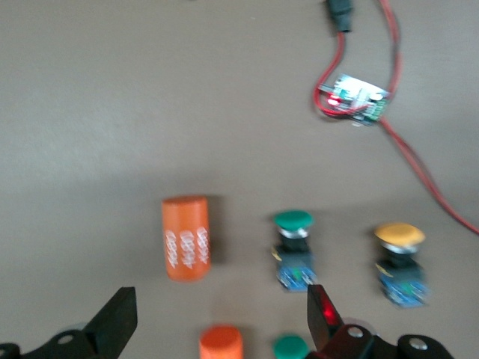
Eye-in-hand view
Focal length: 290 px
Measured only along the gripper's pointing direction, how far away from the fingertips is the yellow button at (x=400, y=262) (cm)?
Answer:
12.1 cm
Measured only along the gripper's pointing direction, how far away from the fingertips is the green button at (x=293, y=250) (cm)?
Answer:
13.3 cm
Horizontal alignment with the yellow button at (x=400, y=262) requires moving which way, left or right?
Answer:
right
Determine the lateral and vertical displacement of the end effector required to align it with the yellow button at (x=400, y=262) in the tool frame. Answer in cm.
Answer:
right: 16.8 cm and down: 2.8 cm
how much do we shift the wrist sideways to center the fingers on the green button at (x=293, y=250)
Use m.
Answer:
right: 0.063 m
